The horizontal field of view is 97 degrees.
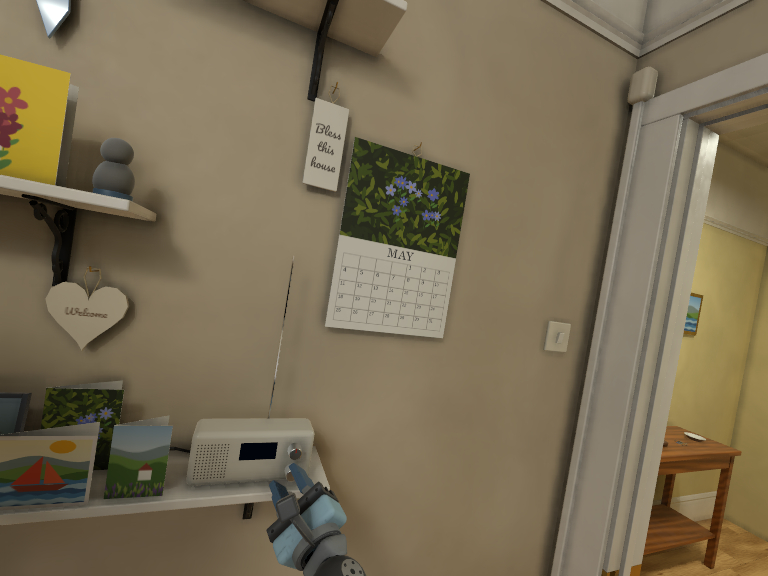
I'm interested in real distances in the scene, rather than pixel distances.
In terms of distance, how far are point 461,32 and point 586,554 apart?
1389 millimetres

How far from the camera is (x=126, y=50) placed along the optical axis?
1.888ft

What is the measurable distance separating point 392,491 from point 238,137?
85.4 cm

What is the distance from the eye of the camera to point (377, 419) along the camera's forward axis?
0.802 m

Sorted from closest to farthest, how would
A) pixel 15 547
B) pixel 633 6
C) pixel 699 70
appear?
pixel 15 547 < pixel 699 70 < pixel 633 6

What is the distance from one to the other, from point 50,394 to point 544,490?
3.924 feet

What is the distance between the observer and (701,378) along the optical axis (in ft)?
8.555

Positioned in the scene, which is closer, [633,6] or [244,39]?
[244,39]

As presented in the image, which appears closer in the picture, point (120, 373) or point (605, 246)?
point (120, 373)

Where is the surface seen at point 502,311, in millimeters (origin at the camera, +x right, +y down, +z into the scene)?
(316, 63, 912)

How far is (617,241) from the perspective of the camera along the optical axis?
973mm

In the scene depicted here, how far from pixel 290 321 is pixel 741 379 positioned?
12.625 ft

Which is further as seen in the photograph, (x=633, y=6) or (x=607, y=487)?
(x=633, y=6)

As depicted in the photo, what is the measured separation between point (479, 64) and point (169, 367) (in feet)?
3.120

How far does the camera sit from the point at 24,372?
22.06 inches

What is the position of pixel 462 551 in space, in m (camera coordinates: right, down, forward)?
(0.213, 0.714, 0.927)

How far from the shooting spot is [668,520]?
226.1 cm

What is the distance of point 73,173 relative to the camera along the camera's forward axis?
56.3 cm

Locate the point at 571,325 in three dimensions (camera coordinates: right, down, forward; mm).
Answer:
(553, 111, 1010)

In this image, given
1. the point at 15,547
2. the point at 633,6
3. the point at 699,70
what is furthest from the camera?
the point at 633,6

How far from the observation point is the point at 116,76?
57.3 cm

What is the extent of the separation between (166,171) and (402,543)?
981mm

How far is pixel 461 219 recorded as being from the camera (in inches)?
32.26
